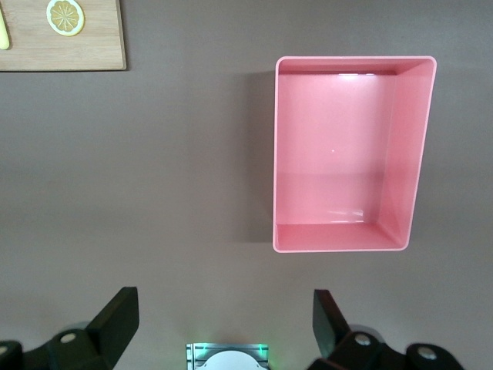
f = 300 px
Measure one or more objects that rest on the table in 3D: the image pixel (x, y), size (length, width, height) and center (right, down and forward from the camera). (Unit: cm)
1. pink plastic bin: [350, 132]; [32.6, 23.4, 9.0]; [17.1, -5.2, 53.3] cm

